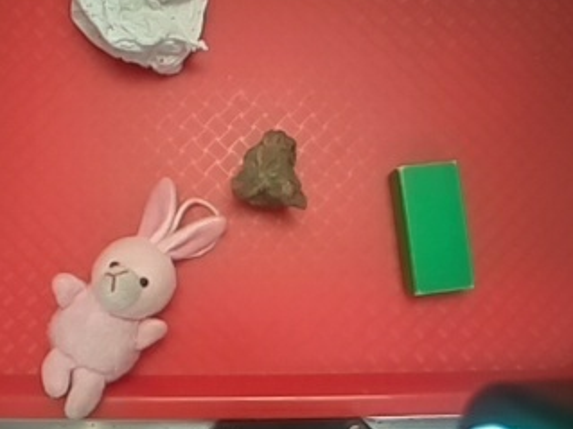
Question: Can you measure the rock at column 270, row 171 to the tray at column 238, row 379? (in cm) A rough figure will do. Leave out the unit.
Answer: 10

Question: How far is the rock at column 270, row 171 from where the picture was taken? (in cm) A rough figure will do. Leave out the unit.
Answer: 26

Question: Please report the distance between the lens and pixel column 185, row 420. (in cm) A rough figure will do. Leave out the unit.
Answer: 26

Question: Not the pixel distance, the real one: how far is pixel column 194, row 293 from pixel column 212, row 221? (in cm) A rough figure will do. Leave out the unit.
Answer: 4

